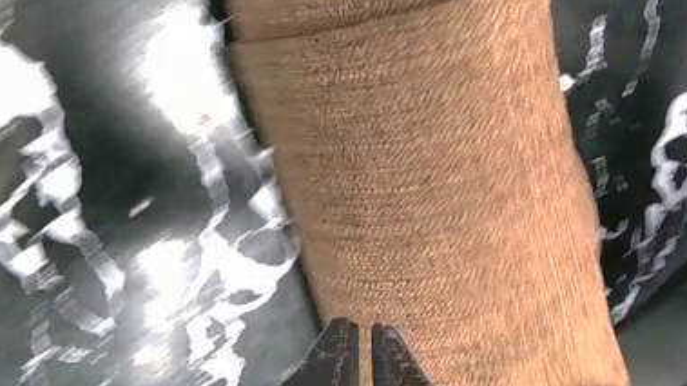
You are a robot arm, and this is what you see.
[request] whats the distance to the cloth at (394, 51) from the gripper fingers
A: 3.0 cm B: 6.3 cm
[reply] B
